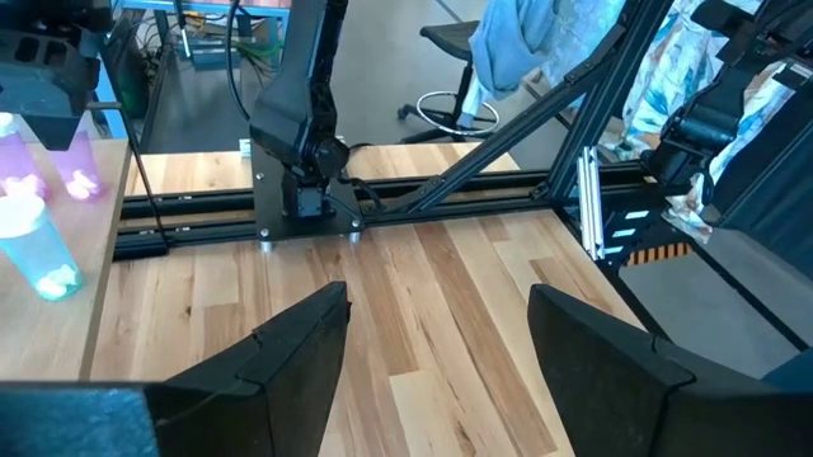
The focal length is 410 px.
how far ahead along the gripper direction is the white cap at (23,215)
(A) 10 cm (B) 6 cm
(A)
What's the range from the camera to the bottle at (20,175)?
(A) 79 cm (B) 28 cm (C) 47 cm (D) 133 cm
(B)
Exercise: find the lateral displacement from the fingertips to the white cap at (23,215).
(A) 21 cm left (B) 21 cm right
(A)
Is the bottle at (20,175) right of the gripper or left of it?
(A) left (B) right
(A)
